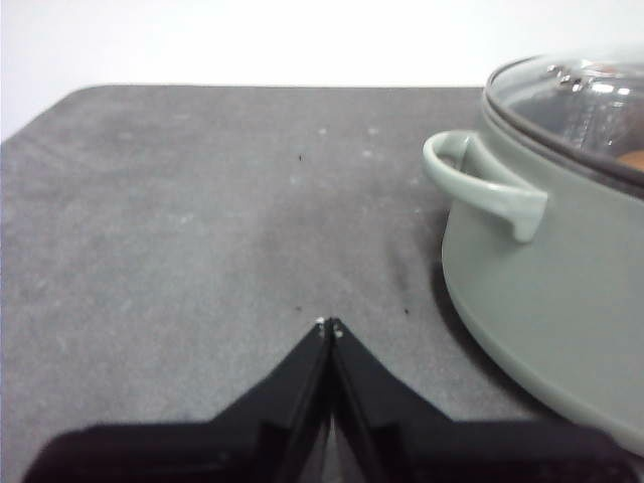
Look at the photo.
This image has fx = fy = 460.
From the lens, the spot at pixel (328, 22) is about 0.696 m away.
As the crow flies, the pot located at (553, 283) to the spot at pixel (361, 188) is 0.269 m.
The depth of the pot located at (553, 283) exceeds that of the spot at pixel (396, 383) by 0.111 m.
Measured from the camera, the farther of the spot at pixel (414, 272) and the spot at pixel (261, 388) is the spot at pixel (414, 272).
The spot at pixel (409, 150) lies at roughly 0.534 m from the camera.
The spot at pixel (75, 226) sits 0.384 m from the camera.
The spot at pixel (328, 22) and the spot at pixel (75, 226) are 0.494 m apart.
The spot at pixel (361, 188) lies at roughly 0.453 m from the camera.
